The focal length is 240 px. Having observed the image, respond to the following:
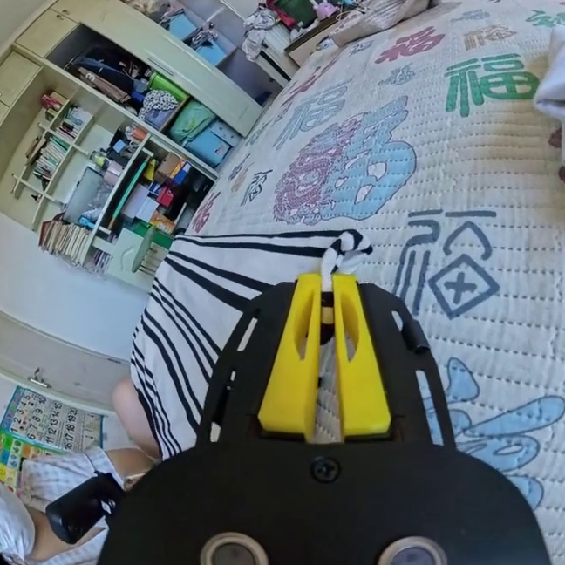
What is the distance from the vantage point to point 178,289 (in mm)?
456

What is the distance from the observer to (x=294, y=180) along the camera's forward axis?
0.310 meters

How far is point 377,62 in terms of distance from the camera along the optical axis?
30.4 cm

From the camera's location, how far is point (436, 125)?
16.4 centimetres

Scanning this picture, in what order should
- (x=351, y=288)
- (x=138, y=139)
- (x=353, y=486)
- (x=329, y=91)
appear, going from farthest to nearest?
1. (x=138, y=139)
2. (x=329, y=91)
3. (x=351, y=288)
4. (x=353, y=486)

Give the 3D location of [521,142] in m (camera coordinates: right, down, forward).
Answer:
(0.164, -0.102, 0.100)

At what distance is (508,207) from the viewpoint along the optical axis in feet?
0.333

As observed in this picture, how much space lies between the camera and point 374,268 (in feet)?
0.553

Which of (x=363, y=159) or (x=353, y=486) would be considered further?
(x=363, y=159)

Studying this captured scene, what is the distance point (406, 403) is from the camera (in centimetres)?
5.7

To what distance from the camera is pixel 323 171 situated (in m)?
0.267

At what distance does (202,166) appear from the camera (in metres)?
2.045

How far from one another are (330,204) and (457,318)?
0.164 m

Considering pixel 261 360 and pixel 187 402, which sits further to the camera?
pixel 187 402

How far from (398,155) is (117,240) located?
2328 millimetres

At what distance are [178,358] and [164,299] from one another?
183mm

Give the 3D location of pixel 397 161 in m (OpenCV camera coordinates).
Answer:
(0.099, -0.109, 0.186)

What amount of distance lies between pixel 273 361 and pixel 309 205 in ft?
0.710

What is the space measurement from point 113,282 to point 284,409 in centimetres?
280.4

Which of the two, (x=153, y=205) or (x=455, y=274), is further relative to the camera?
(x=153, y=205)

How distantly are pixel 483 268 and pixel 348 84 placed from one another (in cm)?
42.1

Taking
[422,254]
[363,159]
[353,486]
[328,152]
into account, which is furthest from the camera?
[328,152]

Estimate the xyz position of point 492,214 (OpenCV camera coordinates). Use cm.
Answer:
(12.6, -4.2, 10.9)
